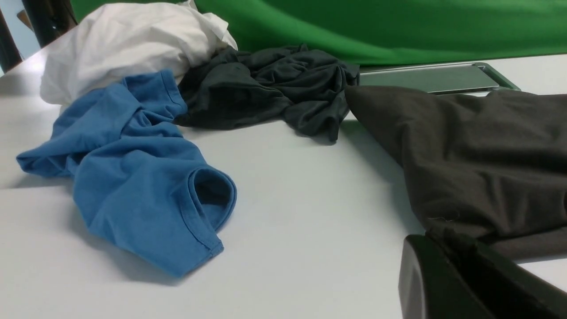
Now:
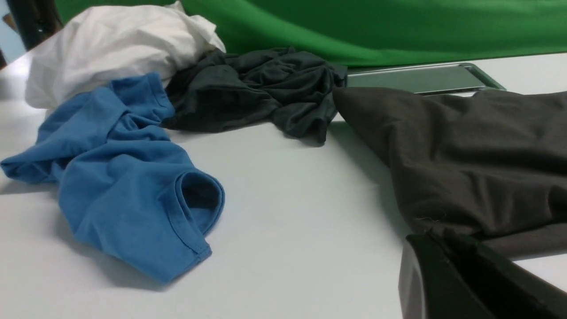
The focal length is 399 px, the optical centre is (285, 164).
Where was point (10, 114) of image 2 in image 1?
[25, 109]
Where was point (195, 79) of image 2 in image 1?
[208, 76]
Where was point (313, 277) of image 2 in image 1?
[324, 275]
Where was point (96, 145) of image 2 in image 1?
[110, 141]
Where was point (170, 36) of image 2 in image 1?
[183, 34]
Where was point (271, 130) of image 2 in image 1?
[282, 128]
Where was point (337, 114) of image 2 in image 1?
[349, 113]
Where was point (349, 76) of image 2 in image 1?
[361, 74]
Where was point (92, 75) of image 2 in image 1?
[106, 72]
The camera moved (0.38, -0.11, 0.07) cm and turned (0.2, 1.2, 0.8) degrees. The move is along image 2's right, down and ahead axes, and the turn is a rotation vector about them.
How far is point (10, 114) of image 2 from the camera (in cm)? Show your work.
Match in image 1: (25, 109)
Lens distortion: small
Corrected for the turn = (25, 109) rotated by (-0.2, -1.2, -0.8) degrees = (12, 113)
Shift in x = 12 − 10 = 2 px, too small to triangulate
Estimated depth ≈ 60.2 cm
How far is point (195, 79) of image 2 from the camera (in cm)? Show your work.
Match in image 1: (208, 76)
Lens distortion: small
Corrected for the turn = (208, 76) rotated by (-0.2, -1.2, -0.8) degrees = (198, 78)
Shift in x = 198 − 195 = 3 px, too small to triangulate
Estimated depth ≈ 48.7 cm
